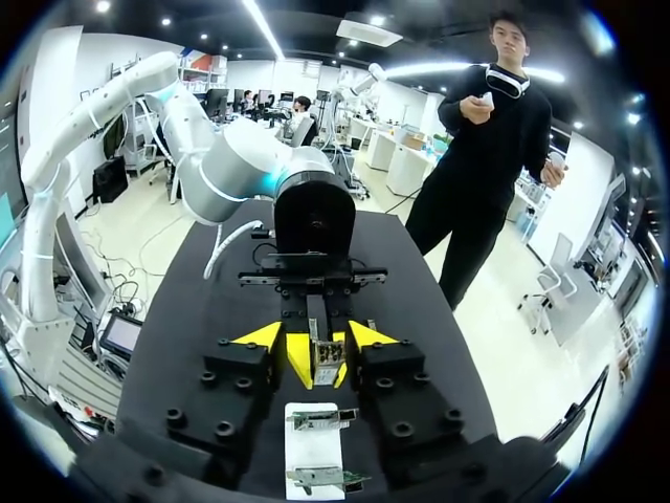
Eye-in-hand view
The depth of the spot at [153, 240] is one hundred fifty-three centimetres.
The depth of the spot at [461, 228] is eighty-three centimetres.
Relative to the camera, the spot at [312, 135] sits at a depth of two hundred sixteen centimetres.
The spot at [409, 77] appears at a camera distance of four hundred fifty-three centimetres.
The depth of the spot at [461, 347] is thirty-seven centimetres.
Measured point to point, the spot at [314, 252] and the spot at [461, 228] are eighty-eight centimetres apart.
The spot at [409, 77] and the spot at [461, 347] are six hundred seventy-eight centimetres apart.
